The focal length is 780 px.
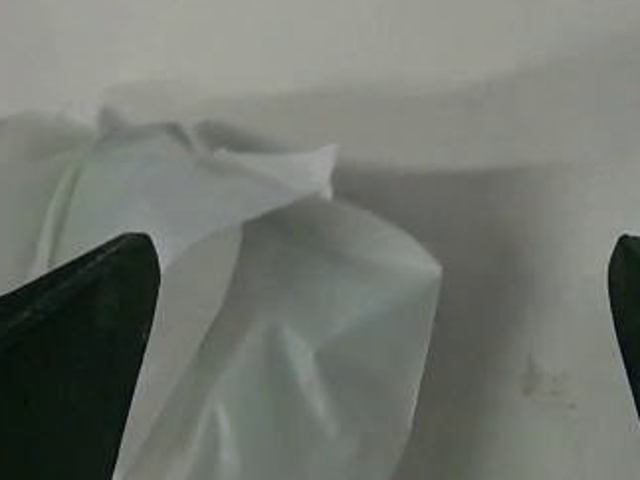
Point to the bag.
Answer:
(240, 365)

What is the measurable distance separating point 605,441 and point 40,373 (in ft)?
0.525

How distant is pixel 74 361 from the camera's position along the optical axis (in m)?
0.116

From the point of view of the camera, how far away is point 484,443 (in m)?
0.242

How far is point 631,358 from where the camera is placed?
0.137 metres

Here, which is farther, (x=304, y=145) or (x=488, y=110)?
(x=304, y=145)

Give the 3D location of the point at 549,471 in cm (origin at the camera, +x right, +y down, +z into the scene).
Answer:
(6.5, 6.5, 22.5)

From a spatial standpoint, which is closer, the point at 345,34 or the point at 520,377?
the point at 520,377

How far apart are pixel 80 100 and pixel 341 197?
23.4cm

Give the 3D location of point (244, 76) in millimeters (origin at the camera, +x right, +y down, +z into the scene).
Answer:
(-33, -73, 345)

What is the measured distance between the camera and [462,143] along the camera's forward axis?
254mm

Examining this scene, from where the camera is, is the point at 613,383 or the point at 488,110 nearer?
the point at 613,383

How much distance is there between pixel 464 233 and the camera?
252 mm

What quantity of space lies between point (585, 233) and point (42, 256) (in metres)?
0.189

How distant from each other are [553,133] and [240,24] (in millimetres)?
174

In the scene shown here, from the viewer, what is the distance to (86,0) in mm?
469

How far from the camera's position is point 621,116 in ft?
0.699

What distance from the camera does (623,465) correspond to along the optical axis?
0.209 m
